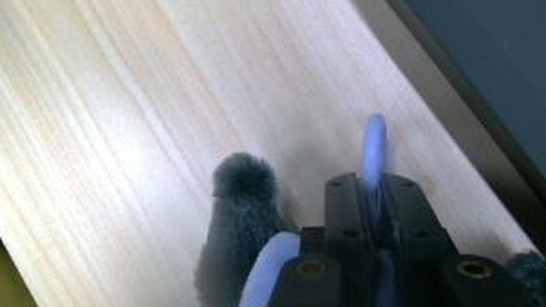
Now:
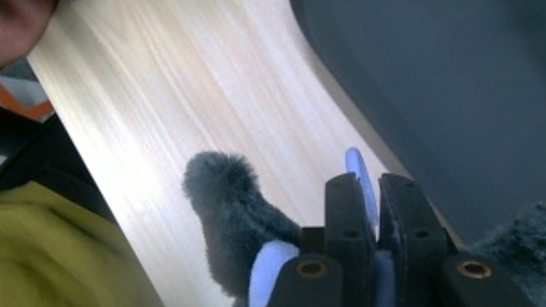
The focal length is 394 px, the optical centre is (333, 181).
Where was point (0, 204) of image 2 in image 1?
out of view
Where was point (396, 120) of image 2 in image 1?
[511, 82]
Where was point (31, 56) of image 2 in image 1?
out of view
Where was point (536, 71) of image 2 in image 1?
out of view
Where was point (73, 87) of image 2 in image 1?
out of view
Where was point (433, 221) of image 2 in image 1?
on the gripper
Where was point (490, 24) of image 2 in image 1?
out of view
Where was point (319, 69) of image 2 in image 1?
out of view
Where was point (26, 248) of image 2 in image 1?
out of view
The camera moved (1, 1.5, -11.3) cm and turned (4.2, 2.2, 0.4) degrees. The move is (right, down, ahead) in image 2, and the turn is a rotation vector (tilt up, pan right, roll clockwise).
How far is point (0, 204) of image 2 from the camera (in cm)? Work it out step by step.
Same point in image 1: out of view, so can't triangulate
Estimated depth: about 36.0 cm
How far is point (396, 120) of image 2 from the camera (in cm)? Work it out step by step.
Same point in image 1: (511, 82)
Lens distortion: small
With the camera's turn undone = (511, 82) rotated by (-4.2, -2.2, -0.4) degrees = (490, 112)
Parallax in x = 490 - 396 = 94 px
Pixels from centre = 490 - 333 = 157 px
Depth = (focal length * move right - pixels from centre * move ahead) / parallax = (394 * 1 - 157 * (-11.3)) / 94 = (394 - (-1774.1)) / 94 = 2168.1 / 94 = 23.1 cm
